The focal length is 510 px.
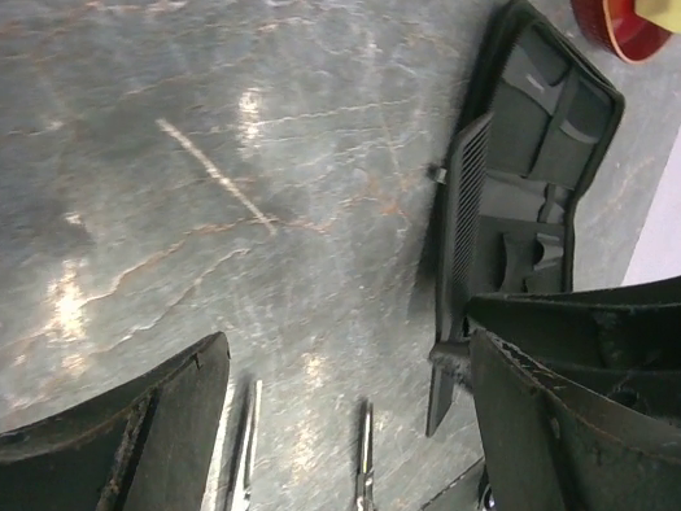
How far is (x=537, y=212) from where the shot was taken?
15.75 inches

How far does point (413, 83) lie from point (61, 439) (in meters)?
0.224

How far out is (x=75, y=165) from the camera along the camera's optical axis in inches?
6.02

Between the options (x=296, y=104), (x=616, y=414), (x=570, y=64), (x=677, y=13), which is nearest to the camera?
(x=616, y=414)

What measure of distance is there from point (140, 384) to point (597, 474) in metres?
0.082

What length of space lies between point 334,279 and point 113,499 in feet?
0.610

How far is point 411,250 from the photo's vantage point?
301mm

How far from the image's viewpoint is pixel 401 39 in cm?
23.5

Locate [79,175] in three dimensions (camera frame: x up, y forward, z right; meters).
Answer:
(0.024, 0.155, -0.078)

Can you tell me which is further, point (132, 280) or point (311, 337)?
point (311, 337)

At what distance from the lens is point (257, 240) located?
0.699 ft

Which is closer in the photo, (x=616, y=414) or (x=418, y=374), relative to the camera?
(x=616, y=414)

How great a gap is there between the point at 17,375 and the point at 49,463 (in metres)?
0.120

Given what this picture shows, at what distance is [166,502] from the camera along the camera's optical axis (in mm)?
98

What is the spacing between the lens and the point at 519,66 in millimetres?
293

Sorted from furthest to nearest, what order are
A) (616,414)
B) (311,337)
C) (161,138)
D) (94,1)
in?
(311,337), (161,138), (94,1), (616,414)

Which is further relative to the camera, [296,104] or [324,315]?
[324,315]

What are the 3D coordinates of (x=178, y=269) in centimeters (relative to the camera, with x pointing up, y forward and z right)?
(-0.5, 19.0, -6.0)

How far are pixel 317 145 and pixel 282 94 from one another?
1.15 inches

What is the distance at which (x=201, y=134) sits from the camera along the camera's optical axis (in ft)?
0.588

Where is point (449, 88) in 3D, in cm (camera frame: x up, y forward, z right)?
(8.9, 27.4, 5.8)

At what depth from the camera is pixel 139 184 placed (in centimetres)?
16.9

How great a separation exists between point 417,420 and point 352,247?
193 millimetres
